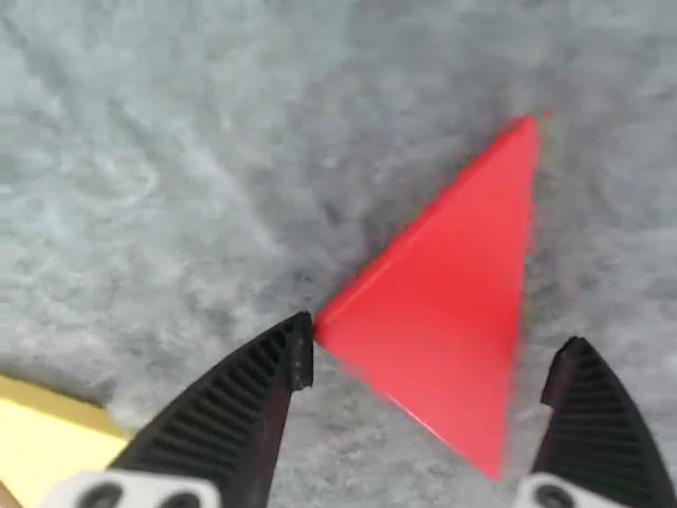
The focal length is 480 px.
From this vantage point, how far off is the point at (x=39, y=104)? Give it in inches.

4.2 in

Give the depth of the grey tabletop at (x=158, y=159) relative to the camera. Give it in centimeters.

11.0 cm

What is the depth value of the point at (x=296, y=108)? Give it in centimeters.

10.6 cm

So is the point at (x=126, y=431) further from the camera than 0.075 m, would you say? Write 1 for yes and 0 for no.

1

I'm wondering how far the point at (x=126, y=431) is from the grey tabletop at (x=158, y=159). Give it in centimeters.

8.0 cm

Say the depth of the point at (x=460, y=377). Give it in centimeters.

12.0 cm

